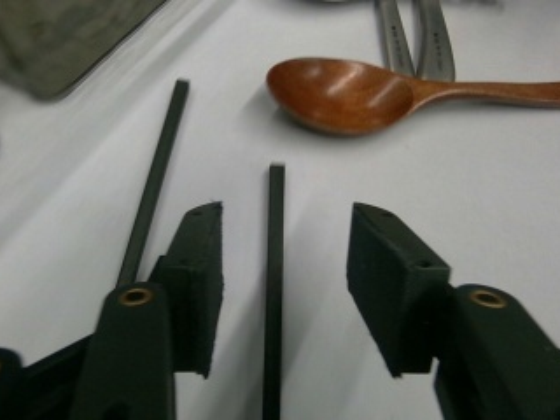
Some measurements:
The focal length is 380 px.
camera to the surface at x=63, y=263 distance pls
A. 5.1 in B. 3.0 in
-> A
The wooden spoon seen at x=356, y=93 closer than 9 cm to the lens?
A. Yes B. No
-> B
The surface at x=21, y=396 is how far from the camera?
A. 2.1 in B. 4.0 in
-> A
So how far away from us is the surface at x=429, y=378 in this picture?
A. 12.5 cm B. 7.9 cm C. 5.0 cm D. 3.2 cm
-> A
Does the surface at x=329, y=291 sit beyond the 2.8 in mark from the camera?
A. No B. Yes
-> B
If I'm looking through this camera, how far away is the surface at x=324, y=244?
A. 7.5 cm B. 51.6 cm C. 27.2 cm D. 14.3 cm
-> D
